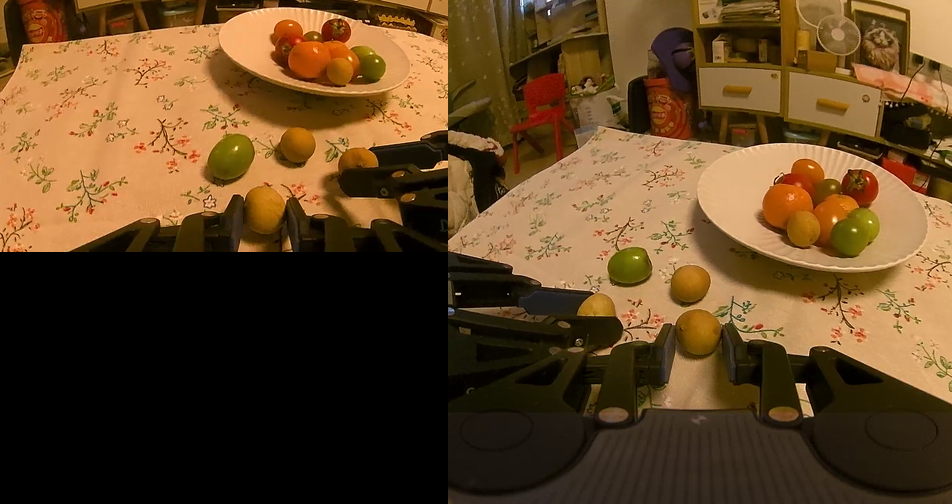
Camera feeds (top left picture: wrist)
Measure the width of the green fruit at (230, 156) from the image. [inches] Roughly 1.1 inches.
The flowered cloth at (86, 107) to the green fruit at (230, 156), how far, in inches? It comes to 6.6 inches.
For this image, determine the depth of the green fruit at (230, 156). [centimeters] I'd say 18.5 centimeters.
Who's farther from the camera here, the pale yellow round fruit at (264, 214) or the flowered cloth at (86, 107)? The flowered cloth, by depth.
